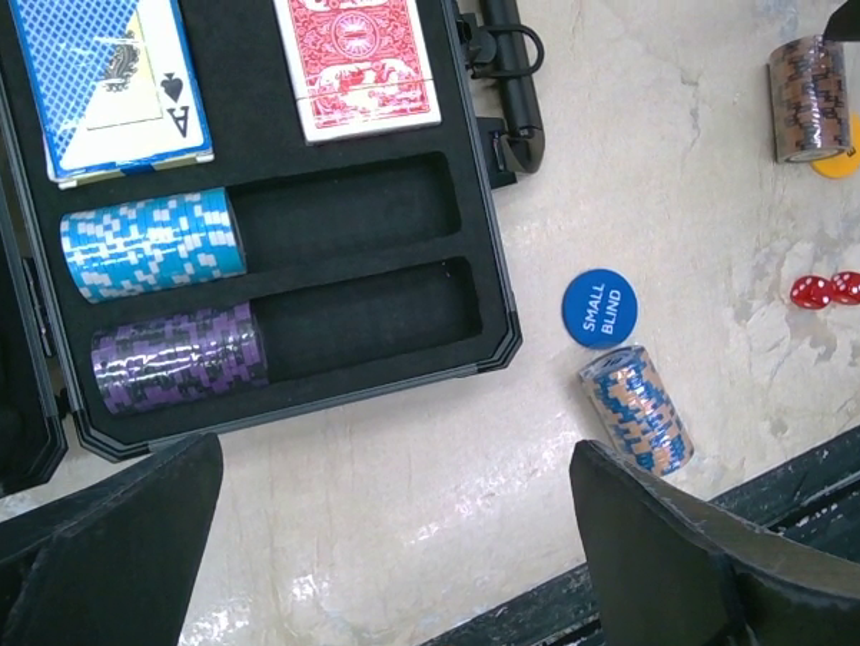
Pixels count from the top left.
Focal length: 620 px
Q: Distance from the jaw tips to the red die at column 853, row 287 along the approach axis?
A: 21.5 cm ahead.
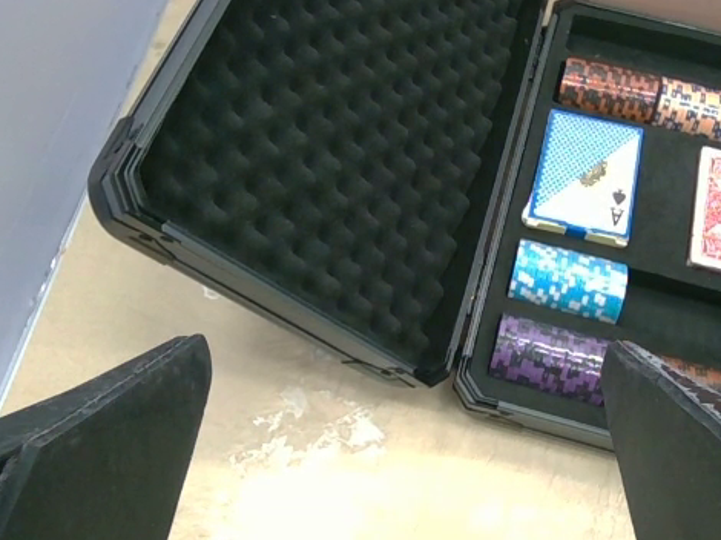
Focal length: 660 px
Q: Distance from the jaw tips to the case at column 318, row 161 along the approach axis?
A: 19.5 cm ahead.
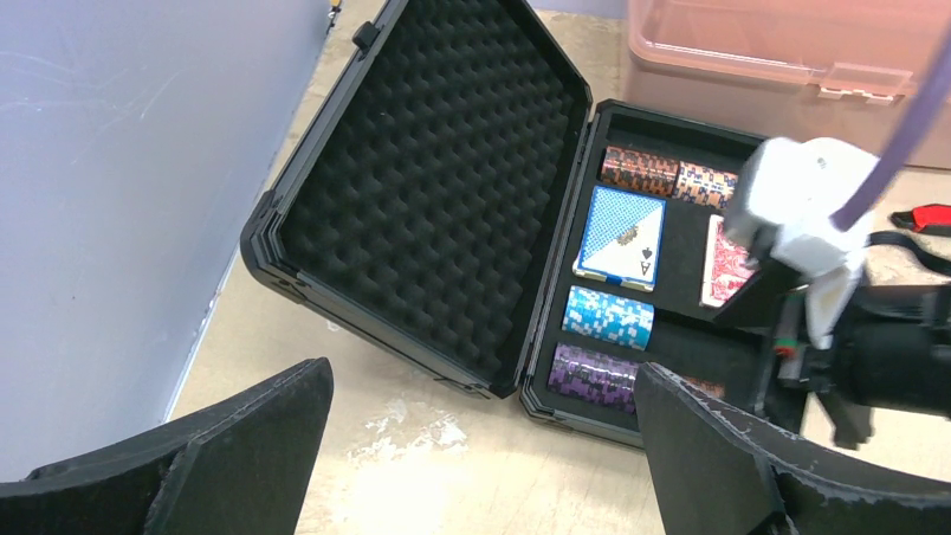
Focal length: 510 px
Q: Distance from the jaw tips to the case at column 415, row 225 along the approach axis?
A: 19.5 cm ahead.
